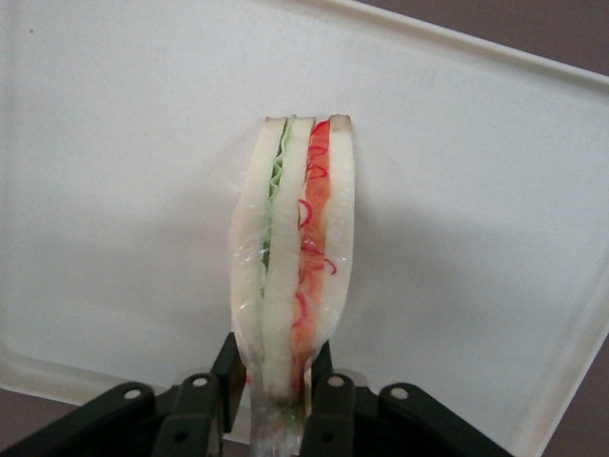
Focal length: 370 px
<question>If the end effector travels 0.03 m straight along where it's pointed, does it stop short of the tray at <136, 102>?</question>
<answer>yes</answer>
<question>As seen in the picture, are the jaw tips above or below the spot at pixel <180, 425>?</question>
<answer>above</answer>
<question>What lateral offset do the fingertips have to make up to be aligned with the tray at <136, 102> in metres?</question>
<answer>left: 0.079 m</answer>
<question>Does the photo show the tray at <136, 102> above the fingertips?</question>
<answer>yes</answer>
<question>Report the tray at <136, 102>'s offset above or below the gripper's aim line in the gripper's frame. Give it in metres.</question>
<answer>up: 0.116 m</answer>
